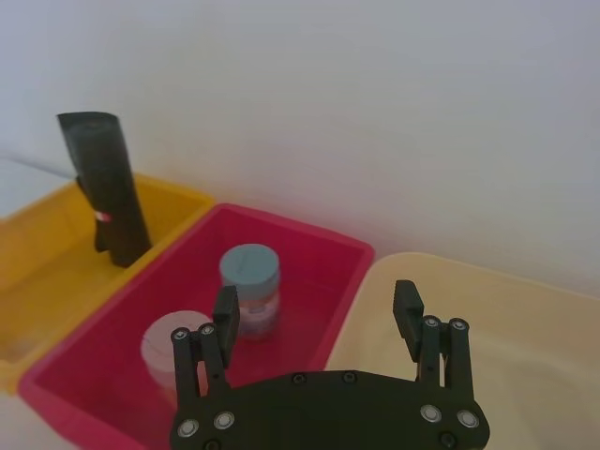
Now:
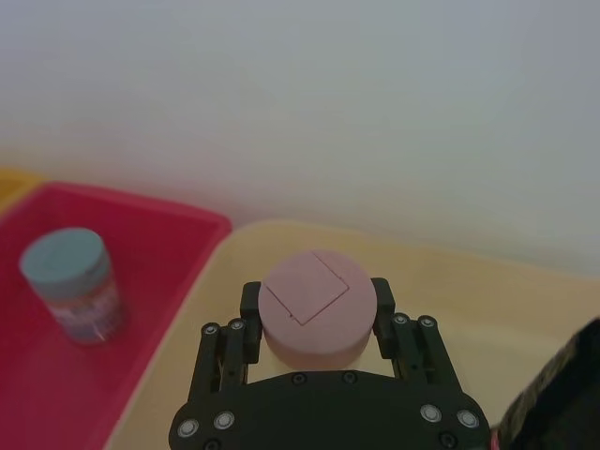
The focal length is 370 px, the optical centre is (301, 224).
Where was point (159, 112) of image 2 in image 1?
[320, 152]
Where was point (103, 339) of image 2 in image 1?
[263, 337]
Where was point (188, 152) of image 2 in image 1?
[338, 186]
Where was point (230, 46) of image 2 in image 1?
[395, 104]
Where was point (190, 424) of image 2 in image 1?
on the gripper
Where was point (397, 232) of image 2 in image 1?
[526, 273]
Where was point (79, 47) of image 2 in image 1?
[266, 100]
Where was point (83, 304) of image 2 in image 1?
[260, 305]
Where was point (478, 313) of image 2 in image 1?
out of view
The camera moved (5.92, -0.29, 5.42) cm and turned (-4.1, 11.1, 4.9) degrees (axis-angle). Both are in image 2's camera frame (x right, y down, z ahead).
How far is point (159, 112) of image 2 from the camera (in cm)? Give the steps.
In image 1: (320, 152)
Lens distortion: small
Without the rotation = (320, 152) rotated by (4.1, -11.1, -4.9) degrees = (240, 125)
Parallax in x = 240 − 159 = 81 px
Pixels from centre = 240 − 301 = -61 px
Depth = (focal length × move right − pixels from centre × move ahead) / parallax = (370 × 5.92 − (-61) × 5.42) / 81 = (2190.4 − (-330.62)) / 81 = 2521.02 / 81 = 31.1 cm
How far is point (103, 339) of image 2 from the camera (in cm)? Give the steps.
In image 1: (263, 337)
Lens distortion: small
Without the rotation = (263, 337) rotated by (4.1, -11.1, -4.9) degrees = (199, 318)
Parallax in x = 199 − 103 = 96 px
Pixels from centre = 199 − 301 = -102 px
Depth = (focal length × move right − pixels from centre × move ahead) / parallax = (370 × 5.92 − (-102) × 5.42) / 96 = (2190.4 − (-552.84)) / 96 = 2743.24 / 96 = 28.6 cm
